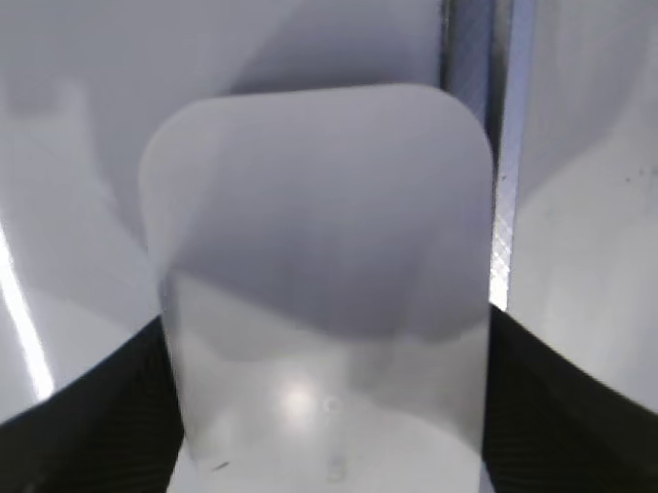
> Compare the depth of the spot at pixel (28, 395) and the spot at pixel (460, 164); which is closer to the camera?
spot at pixel (460, 164)
> If you measured straight from the spot at pixel (28, 395) to the spot at pixel (620, 20) with a ruler, what would you get? Give it in millimetres. Just the number.
180
> From the spot at pixel (187, 378), how far is the spot at pixel (588, 396)? Give it in millimetres. Just the number.
70
> Does the spot at pixel (187, 378) or the spot at pixel (626, 76) sit farther from the camera?
spot at pixel (626, 76)
> Give the 3D distance separating the spot at pixel (460, 164) and the spot at pixel (354, 189). Give it in millimetres. Just the number.
19
> Say whether the spot at pixel (620, 20) is located less than 270 mm from the camera that shot this. True or false?
true
